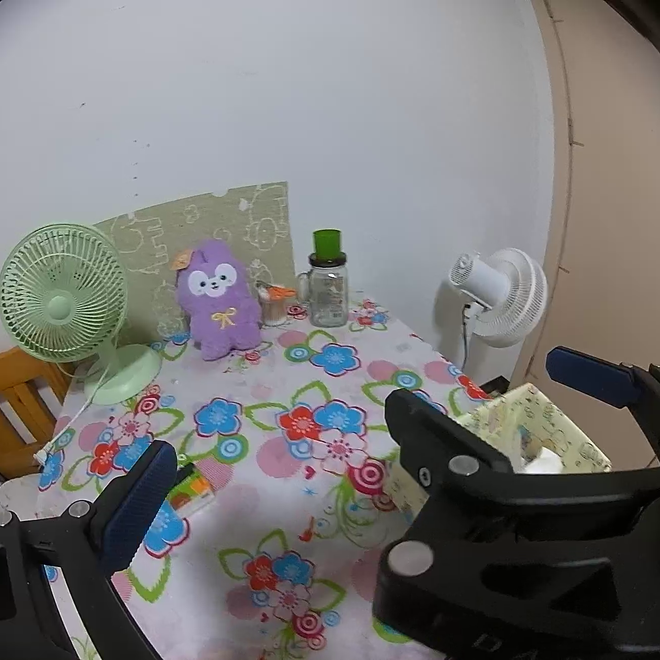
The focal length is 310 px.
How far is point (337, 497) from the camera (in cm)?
32.0
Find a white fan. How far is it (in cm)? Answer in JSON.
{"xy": [506, 287], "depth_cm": 68.2}
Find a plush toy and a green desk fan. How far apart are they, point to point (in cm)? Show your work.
Plush toy: at (218, 303), depth ≈ 53.1 cm
Green desk fan: at (63, 283), depth ≈ 31.8 cm
Difference across the image ≈ 16.9 cm
Depth difference = 53.1 − 31.8 = 21.3 cm
Distance = √(difference across the image² + depth difference²) = √(16.9² + 21.3²) = 27.2 cm
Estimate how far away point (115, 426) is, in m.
0.428
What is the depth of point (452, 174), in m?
0.677
